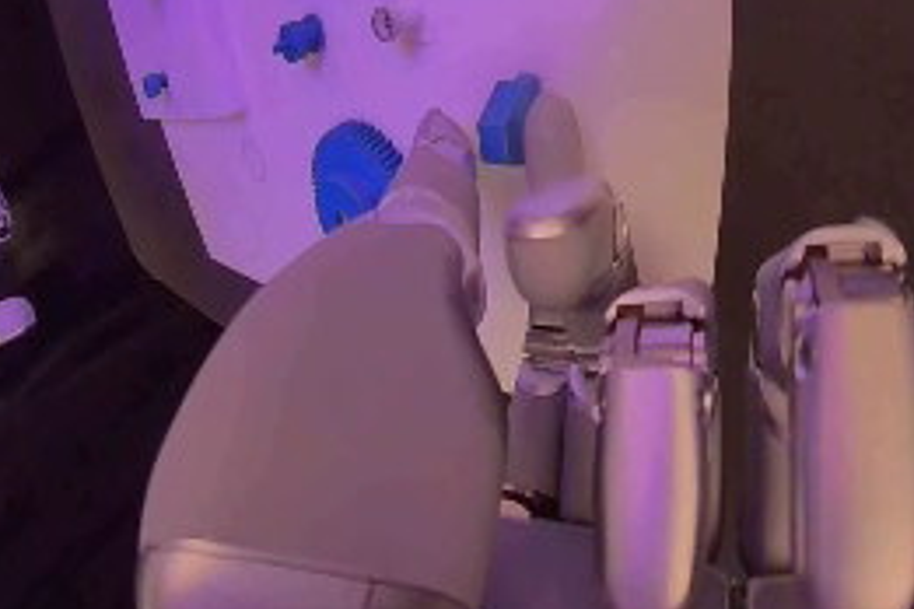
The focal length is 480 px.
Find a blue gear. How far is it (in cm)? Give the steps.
Location: (355, 166)
Edge pixels: (322, 228), (372, 128)
Apparent span = sqrt((372 - 322)^2 + (228 - 128)^2) = 112 px
Real span: about 4.7 cm
Distance = focal length * real span / apparent span = 480 * 4.7 / 112 = 20.1 cm
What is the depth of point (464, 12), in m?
0.155
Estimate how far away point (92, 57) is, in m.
0.408
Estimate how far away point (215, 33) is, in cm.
22.9
